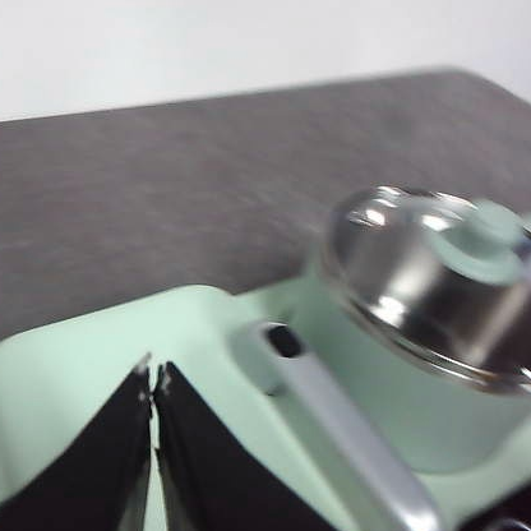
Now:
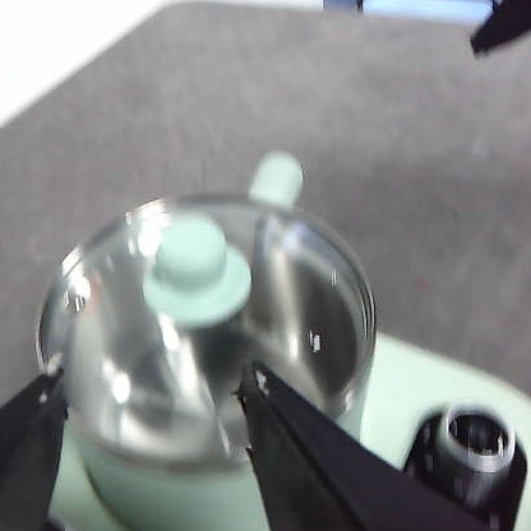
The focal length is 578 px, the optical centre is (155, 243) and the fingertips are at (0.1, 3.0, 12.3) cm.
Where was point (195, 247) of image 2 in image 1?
[501, 226]
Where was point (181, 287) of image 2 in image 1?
[464, 246]
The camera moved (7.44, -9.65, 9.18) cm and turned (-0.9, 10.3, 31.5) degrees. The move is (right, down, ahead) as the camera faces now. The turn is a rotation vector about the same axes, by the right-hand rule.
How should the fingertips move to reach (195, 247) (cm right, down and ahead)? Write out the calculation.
Same point in image 1: (501, 226)
Lens distortion: small
Without the rotation = (501, 226) rotated by (0.9, -10.3, -31.5) degrees = (322, 81)
Disparity in y = 81 - 247 = -166 px
Pixels from centre = 81 - 243 = -162 px
Depth = (focal length × move down - pixels from centre × move ahead) / disparity = (578 × (-9.65) - (-162) × 9.18) / (-166) = (-5577.7 - (-1487.16)) / (-166) = -4090.54 / (-166) = 24.6 cm
Right of the camera = (x - centre x) × depth / focal length = (195 - 155) × 24.6 / 578 = 1.7 cm
Down from the camera = (y - centre y) × depth / focal length = (247 - 243) × 24.6 / 578 = 0.2 cm
Offset = (right, down, depth) - fingertips = (1.7, 0.2, 24.6) - (0.1, 3.0, 12.3) = (1.6, -2.8, 12.3) cm
Would the fingertips close on that exact spot? no
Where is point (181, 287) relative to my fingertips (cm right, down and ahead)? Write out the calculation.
Same point in image 1: (464, 246)
Lens distortion: small
Without the rotation = (464, 246) rotated by (0.9, -10.3, -31.5) degrees = (304, 113)
Disparity in y = 113 - 287 = -174 px
Pixels from centre = 113 - 243 = -130 px
Depth = (focal length × move down - pixels from centre × move ahead) / disparity = (578 × (-9.65) - (-130) × 9.18) / (-174) = (-5577.7 - (-1193.4)) / (-174) = -4384.3 / (-174) = 25.2 cm
Right of the camera = (x - centre x) × depth / focal length = (181 - 155) × 25.2 / 578 = 1.1 cm
Down from the camera = (y - centre y) × depth / focal length = (287 - 243) × 25.2 / 578 = 1.9 cm
Offset = (right, down, depth) - fingertips = (1.1, 1.9, 25.2) - (0.1, 3.0, 12.3) = (1.0, -1.1, 12.9) cm
Would the fingertips close on that exact spot? no
